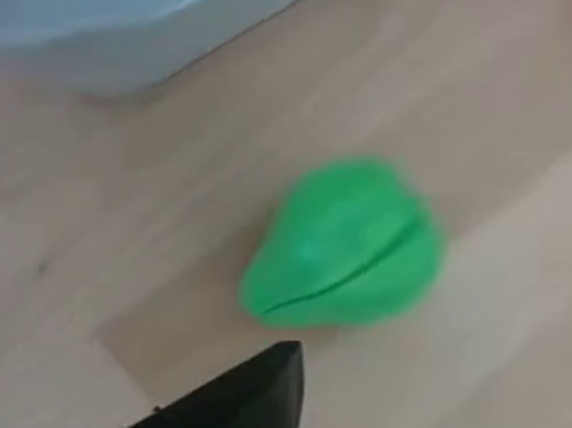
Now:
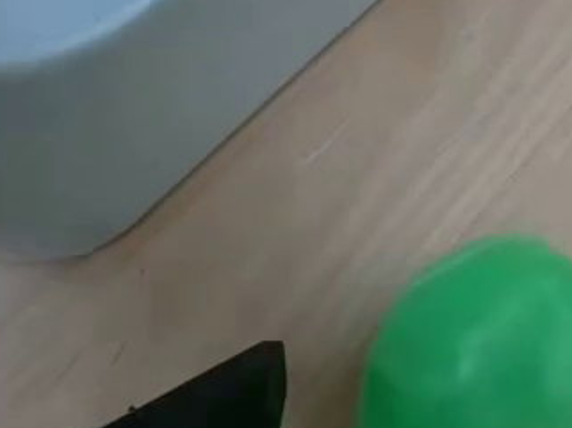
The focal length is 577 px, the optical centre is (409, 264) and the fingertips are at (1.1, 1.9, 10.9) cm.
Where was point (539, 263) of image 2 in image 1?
[383, 182]
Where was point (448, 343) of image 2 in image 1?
[323, 206]
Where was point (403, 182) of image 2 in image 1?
[329, 106]
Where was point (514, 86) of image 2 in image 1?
[413, 62]
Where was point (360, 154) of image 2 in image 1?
[307, 78]
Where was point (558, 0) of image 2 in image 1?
[458, 11]
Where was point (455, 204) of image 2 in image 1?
[358, 128]
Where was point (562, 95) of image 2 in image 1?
[441, 76]
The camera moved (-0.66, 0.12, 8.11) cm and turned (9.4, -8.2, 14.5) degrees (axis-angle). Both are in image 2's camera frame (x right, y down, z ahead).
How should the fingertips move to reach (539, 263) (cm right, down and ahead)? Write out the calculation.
In image 1: (383, 182)
Lens distortion: small
Without the rotation = (383, 182) rotated by (-9.4, 8.2, -14.5) degrees = (457, 275)
Shift in x = 457 − 539 = -82 px
Pixels from centre = 457 − 409 = 48 px
Depth = (focal length × move right − pixels from centre × move ahead) ÷ shift = (577 × (-0.66) − 48 × 8.11) ÷ (-82) = (-380.82 − 389.28) ÷ (-82) = -770.1 ÷ (-82) = 9.4 cm
Right of the camera = (x − centre x) × depth ÷ focal length = (539 − 409) × 9.4 ÷ 577 = 2.1 cm
Down from the camera = (y − centre y) × depth ÷ focal length = (263 − 264) × 9.4 ÷ 577 = 0.0 cm
Offset = (right, down, depth) − fingertips = (2.1, 0.0, 9.4) − (1.1, 1.9, 10.9) = (1.0, -1.9, -1.5) cm
Between the fingers? no
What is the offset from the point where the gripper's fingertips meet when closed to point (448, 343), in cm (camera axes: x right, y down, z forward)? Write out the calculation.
In image 1: (323, 206)
Lens distortion: small
Without the rotation = (323, 206) rotated by (-9.4, 8.2, -14.5) degrees = (406, 313)
Shift in x = 406 − 448 = -42 px
Pixels from centre = 406 − 409 = -3 px
Depth = (focal length × move right − pixels from centre × move ahead) ÷ shift = (577 × (-0.66) − (-3) × 8.11) ÷ (-42) = (-380.82 − (-24.33)) ÷ (-42) = -356.49 ÷ (-42) = 8.5 cm
Right of the camera = (x − centre x) × depth ÷ focal length = (448 − 409) × 8.5 ÷ 577 = 0.6 cm
Down from the camera = (y − centre y) × depth ÷ focal length = (343 − 264) × 8.5 ÷ 577 = 1.2 cm
Offset = (right, down, depth) − fingertips = (0.6, 1.2, 8.5) − (1.1, 1.9, 10.9) = (-0.5, -0.7, -2.4) cm
Between the fingers? maybe
